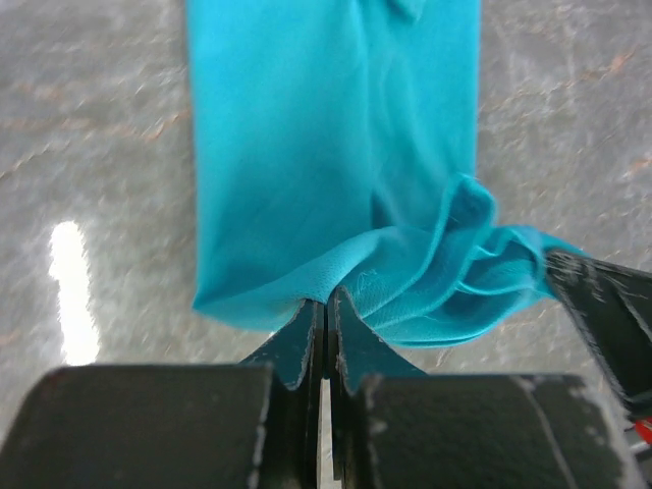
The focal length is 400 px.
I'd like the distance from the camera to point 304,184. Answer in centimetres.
about 25.9 cm
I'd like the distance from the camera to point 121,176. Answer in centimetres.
about 22.4 cm
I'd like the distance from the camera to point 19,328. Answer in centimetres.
about 21.1 cm
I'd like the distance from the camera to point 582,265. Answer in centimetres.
about 20.1 cm
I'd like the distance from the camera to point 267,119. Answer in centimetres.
about 24.8 cm
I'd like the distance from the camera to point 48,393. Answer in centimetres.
about 3.2 cm
